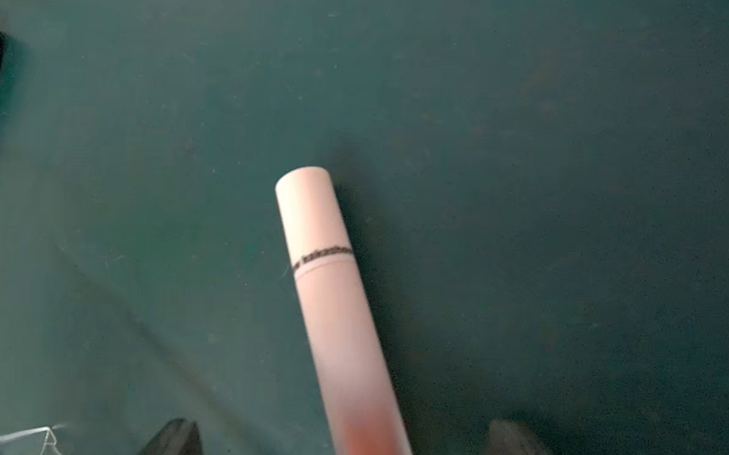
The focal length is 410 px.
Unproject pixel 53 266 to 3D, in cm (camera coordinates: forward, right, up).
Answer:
(22.8, -18.1, -2.1)

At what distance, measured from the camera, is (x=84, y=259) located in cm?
21.3

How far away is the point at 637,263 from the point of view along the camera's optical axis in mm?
96

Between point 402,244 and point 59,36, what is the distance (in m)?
0.33

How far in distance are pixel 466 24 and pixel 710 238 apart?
0.275 ft

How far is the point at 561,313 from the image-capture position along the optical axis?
101 mm

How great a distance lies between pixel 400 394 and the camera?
0.12 meters

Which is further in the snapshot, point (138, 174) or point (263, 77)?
point (138, 174)

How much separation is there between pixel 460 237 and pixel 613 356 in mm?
42

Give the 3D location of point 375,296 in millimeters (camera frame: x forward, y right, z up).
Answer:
(124, 3, -19)

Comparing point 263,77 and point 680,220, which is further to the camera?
point 263,77

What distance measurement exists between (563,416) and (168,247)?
6.22 inches

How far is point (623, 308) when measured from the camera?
0.313 feet

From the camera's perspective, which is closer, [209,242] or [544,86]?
[544,86]

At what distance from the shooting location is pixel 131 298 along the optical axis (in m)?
0.18

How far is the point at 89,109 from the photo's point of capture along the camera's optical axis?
248 mm

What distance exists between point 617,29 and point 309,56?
4.05 inches

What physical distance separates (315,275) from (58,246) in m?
0.20

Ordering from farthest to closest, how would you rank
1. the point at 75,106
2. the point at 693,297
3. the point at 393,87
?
the point at 75,106 → the point at 393,87 → the point at 693,297

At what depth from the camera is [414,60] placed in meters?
0.14

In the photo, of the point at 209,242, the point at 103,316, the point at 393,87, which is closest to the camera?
the point at 393,87

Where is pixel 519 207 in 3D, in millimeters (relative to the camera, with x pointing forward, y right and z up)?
(111, 40, 5)

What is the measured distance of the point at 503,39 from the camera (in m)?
0.12
